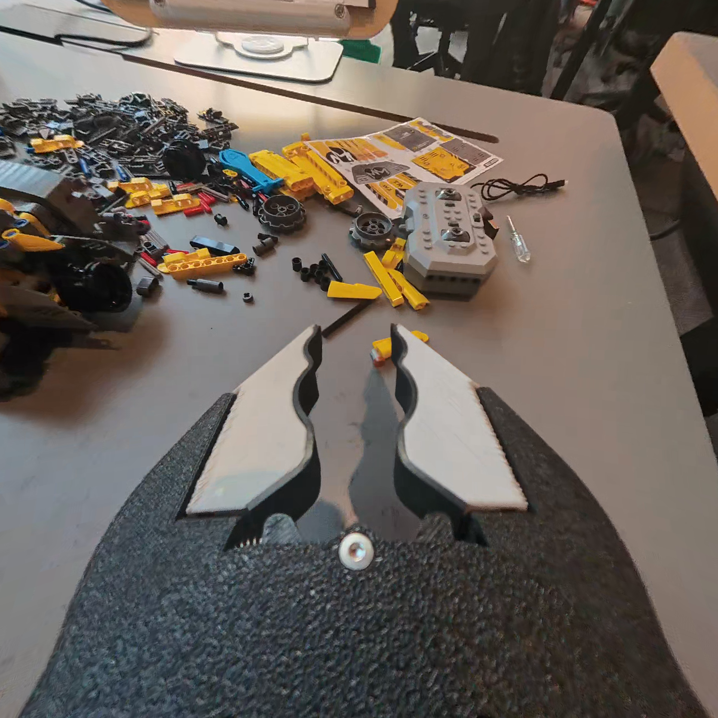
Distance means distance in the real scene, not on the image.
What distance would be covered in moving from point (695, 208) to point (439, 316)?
29.2cm

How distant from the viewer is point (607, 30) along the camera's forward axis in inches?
73.03

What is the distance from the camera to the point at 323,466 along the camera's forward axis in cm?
16.4

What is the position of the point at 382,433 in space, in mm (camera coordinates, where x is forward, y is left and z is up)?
(175, -14, -44)

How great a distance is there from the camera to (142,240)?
0.784 ft

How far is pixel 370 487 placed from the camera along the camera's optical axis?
0.160m

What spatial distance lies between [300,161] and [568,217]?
0.265 m

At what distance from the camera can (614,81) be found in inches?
88.26

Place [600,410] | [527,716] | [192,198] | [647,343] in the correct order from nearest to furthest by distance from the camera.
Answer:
[527,716]
[600,410]
[647,343]
[192,198]

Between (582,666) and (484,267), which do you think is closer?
(582,666)

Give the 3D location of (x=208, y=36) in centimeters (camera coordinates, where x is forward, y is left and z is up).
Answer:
(46.9, 23.5, 50.1)

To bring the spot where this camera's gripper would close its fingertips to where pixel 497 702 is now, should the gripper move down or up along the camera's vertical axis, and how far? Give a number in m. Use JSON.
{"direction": "down", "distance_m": 0.057}

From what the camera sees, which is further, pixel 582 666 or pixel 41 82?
pixel 41 82

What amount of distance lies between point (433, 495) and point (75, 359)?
0.228 meters

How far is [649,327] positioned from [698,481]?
114mm

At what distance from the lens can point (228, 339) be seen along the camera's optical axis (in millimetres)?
201

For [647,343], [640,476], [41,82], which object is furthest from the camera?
[41,82]

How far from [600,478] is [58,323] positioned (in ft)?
1.027

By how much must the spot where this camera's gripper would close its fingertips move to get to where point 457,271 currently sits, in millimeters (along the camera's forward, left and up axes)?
(53, -68, 46)

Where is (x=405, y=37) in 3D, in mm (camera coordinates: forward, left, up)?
(1684, -258, 1795)

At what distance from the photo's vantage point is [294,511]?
71 mm

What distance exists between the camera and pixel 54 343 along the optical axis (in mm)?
191

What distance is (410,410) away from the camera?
102 mm

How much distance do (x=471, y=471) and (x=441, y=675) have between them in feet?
0.124

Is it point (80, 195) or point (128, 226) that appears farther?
point (128, 226)

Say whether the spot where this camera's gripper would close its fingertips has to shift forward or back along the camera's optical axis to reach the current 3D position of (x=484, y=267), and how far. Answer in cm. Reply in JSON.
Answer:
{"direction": "forward", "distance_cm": 5.2}

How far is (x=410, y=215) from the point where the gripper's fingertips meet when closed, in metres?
0.142
